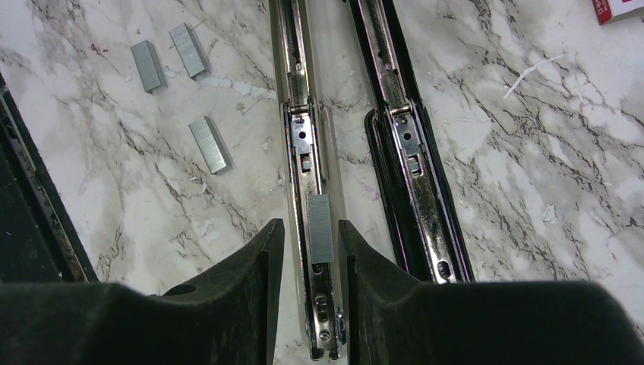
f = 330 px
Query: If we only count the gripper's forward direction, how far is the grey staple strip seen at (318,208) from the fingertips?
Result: 2.3 centimetres
